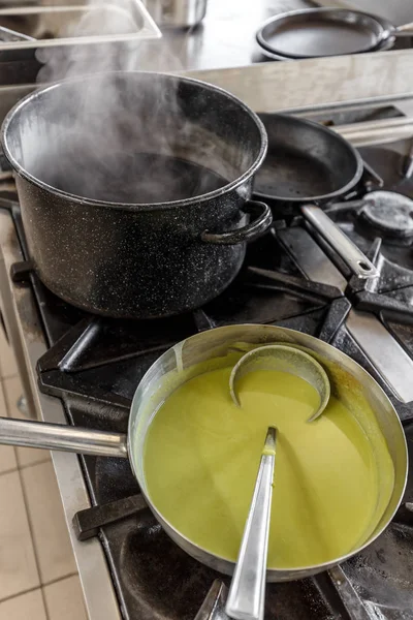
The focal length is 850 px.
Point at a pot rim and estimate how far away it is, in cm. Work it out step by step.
Pixel: (230, 563)
Endpoints: (129, 450), (402, 497)
Size in pixels = √((402 - 129)² + (497 - 450)²) = 277 px
True size ≈ 23.6 cm
Depth = focal length · true size / size in pixels = 850 · 23.6 / 277 = 72.4 cm
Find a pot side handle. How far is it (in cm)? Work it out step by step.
Pixel: (247, 229)
Endpoints: (204, 242), (271, 212)
Size in pixels = √((271 - 204)² + (242 - 212)²) = 73 px
True size ≈ 7.6 cm
Depth = focal length · true size / size in pixels = 850 · 7.6 / 73 = 88.5 cm
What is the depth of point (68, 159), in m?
1.04
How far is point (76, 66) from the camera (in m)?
1.16
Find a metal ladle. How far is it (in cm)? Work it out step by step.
Pixel: (283, 365)
Endpoints: (237, 362), (328, 380)
Size in pixels = √((328 - 237)² + (380 - 362)²) = 93 px
True size ≈ 9.6 cm
Depth = focal length · true size / size in pixels = 850 · 9.6 / 93 = 87.7 cm
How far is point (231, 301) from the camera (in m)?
1.01
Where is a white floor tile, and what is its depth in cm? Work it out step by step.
Pixel: (48, 522)
Endpoints: (36, 465), (59, 578)
Size in pixels = √((59 - 36)² + (578 - 465)²) = 115 px
True size ≈ 18.3 cm
Depth = focal length · true size / size in pixels = 850 · 18.3 / 115 = 135.3 cm
